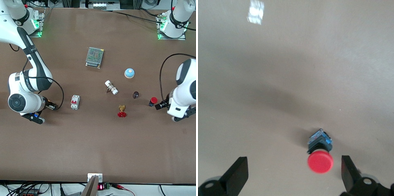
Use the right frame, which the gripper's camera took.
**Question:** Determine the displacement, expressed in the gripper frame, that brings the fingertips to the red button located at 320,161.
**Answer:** The fingertips need to go 1.3 inches to the right, 1.4 inches down and 2.7 inches forward.

